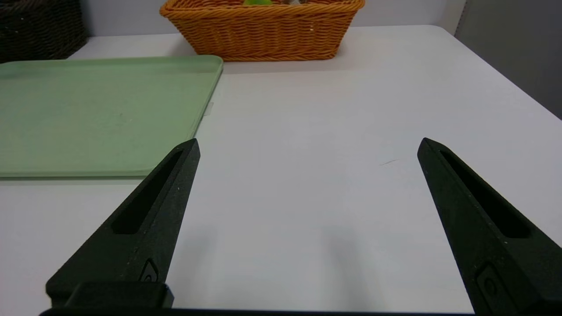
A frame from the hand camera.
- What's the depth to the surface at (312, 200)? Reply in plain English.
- In camera coordinates, the surface at (312, 200) has a depth of 24.1 cm.
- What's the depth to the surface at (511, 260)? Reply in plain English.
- In camera coordinates, the surface at (511, 260) has a depth of 6.6 cm.
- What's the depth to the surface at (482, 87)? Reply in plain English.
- In camera coordinates, the surface at (482, 87) has a depth of 36.9 cm.
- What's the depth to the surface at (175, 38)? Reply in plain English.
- In camera coordinates, the surface at (175, 38) has a depth of 55.7 cm.
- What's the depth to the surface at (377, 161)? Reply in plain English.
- In camera coordinates, the surface at (377, 161) has a depth of 27.3 cm.
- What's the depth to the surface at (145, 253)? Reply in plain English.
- In camera coordinates, the surface at (145, 253) has a depth of 7.2 cm.
